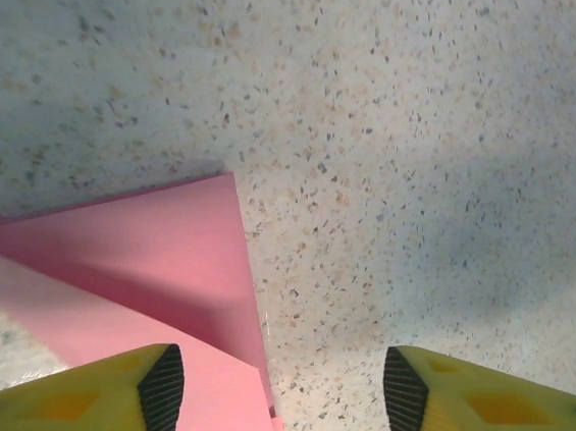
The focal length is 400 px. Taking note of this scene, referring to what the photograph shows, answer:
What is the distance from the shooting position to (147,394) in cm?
7.5

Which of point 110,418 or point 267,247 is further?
point 267,247

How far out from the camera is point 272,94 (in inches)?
5.68

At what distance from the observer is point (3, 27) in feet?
0.331

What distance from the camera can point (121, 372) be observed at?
0.074m

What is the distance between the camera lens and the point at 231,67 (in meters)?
0.135

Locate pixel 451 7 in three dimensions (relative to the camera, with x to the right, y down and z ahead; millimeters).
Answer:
(75, -96, 184)

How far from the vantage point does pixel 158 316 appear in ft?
0.442

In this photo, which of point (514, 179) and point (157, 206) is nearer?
point (157, 206)

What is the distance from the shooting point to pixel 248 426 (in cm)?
16.2

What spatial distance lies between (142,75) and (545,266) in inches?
10.74

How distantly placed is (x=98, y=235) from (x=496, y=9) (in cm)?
21.2

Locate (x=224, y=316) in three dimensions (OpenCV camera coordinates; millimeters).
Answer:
(-24, 38, 148)

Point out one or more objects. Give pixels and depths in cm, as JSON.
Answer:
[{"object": "paper plane", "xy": [145, 270], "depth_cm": 13.0}]

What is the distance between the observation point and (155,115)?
4.89 inches

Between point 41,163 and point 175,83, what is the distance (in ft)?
0.153

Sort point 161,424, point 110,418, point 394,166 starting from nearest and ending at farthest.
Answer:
point 110,418, point 161,424, point 394,166

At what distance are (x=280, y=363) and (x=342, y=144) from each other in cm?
9.4
